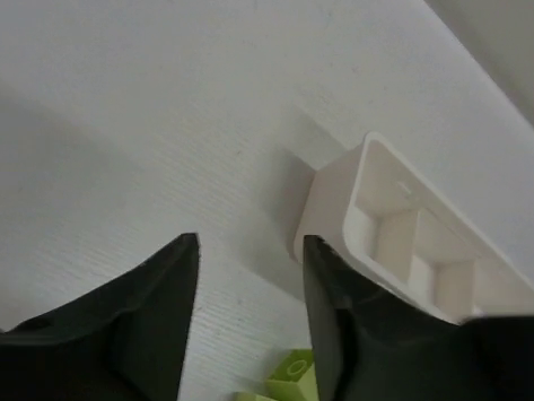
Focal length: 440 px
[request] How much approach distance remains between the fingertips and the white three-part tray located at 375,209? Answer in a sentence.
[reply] The gripper's remaining advance to be level with the white three-part tray located at 375,209 is 0.140 m.
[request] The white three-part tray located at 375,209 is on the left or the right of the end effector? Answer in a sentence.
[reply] To grasp the white three-part tray located at 375,209, the jaws have to slide right.
